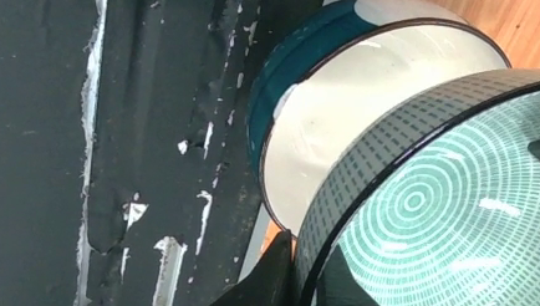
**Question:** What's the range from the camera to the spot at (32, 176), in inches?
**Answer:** ~10 inches

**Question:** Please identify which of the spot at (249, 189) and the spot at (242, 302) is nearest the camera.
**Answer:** the spot at (242, 302)

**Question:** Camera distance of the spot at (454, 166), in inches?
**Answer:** ~6 inches

